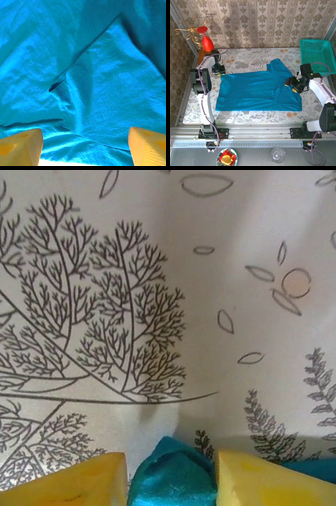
The estimated depth of the t-shirt located at x=171, y=502 from the camera is 4 inches.
